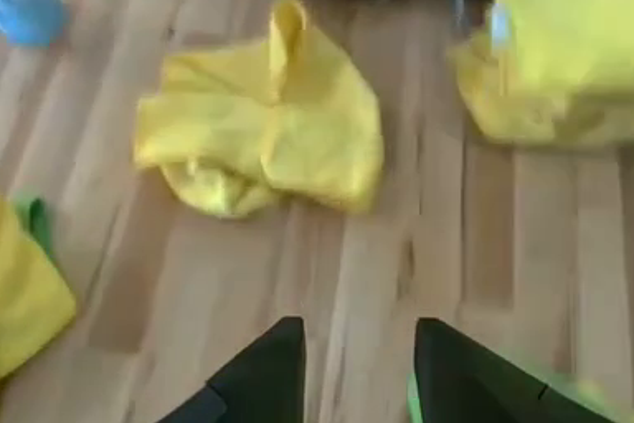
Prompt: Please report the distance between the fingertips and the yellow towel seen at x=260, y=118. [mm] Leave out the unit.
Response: 345

